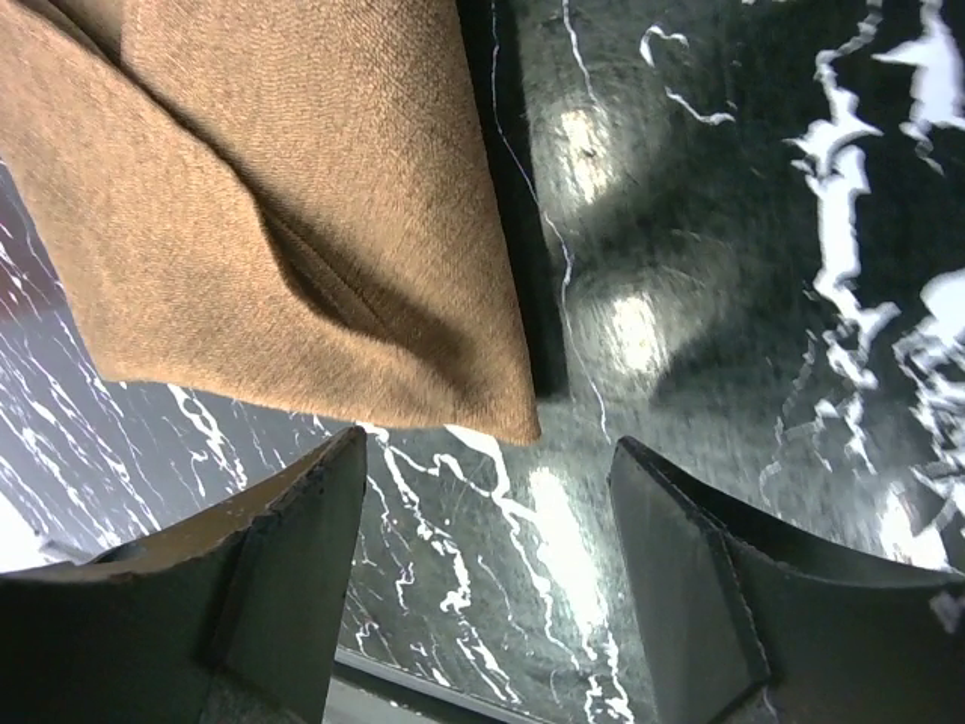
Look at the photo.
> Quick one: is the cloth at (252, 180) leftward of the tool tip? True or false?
True
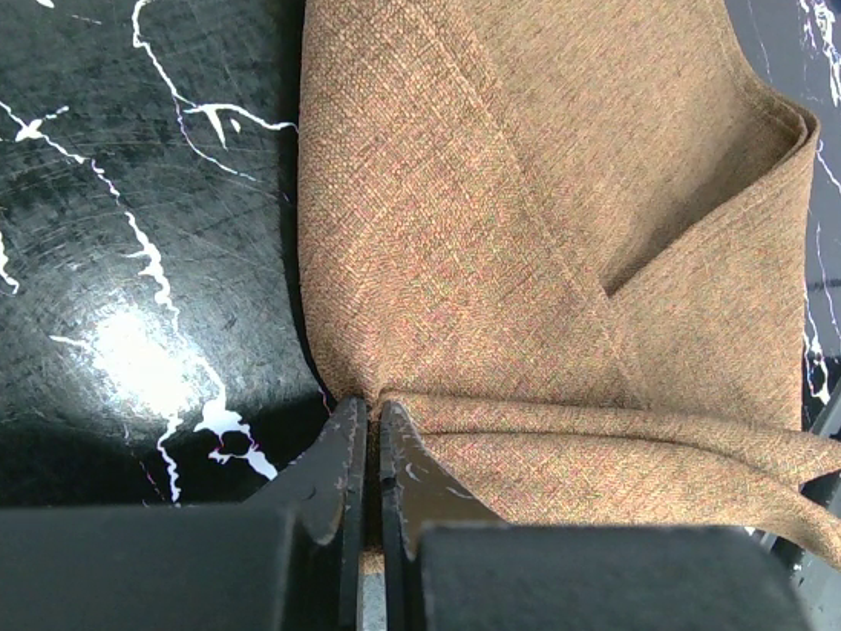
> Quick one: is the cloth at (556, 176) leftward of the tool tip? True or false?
False
